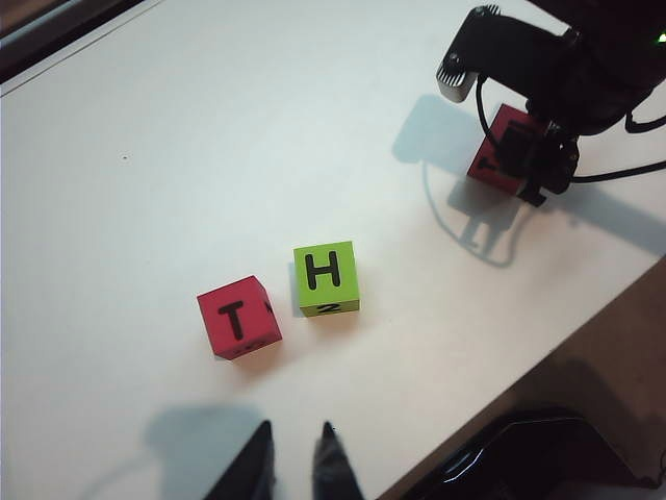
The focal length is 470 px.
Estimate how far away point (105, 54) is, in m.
0.525
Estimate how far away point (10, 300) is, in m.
0.446
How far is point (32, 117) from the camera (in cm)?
50.5
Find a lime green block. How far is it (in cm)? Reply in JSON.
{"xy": [327, 280], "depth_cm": 39.1}
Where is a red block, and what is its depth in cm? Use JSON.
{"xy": [236, 311], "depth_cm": 38.5}
